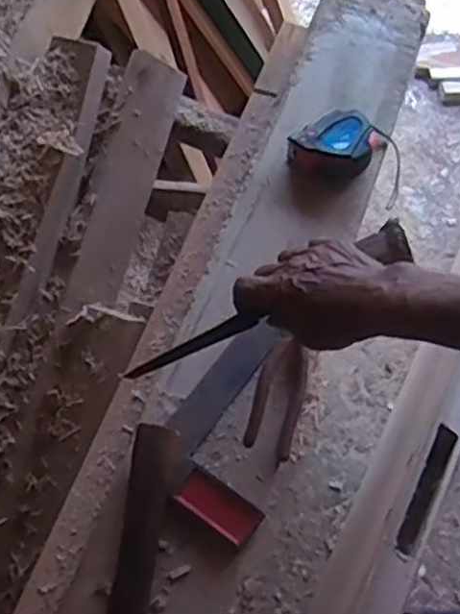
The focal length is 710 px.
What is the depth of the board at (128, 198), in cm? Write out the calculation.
Endpoints: (146, 52), (69, 312)
Real size ≈ 34.7 cm
Size in the image = √((146 - 69)² + (312 - 52)²) = 271 px
Depth = focal length × real size / size in the image = 710 × 34.7 / 271 = 90.9 cm
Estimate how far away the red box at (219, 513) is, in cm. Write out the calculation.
Endpoints: (184, 479), (255, 532)
Real size ≈ 7.9 cm
Size in the image = √((255 - 184)² + (532 - 479)²) = 89 px
Depth = focal length × real size / size in the image = 710 × 7.9 / 89 = 63.0 cm
